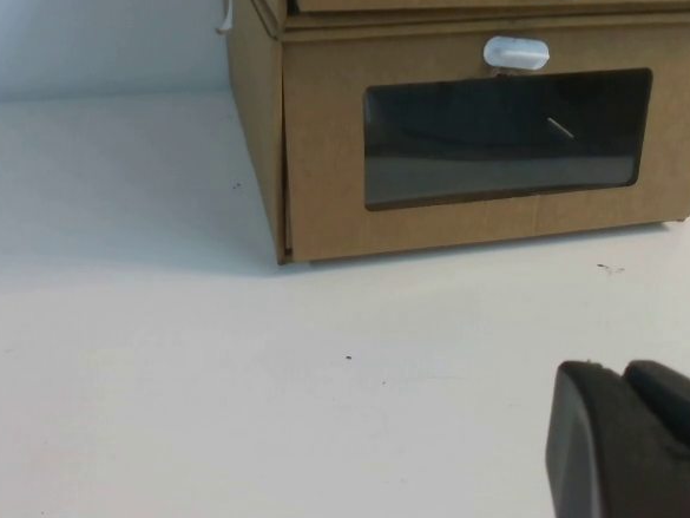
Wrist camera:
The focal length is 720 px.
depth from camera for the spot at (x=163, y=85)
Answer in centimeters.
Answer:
approx. 77 centimeters
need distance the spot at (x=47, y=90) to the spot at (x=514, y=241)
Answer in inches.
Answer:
approx. 21 inches
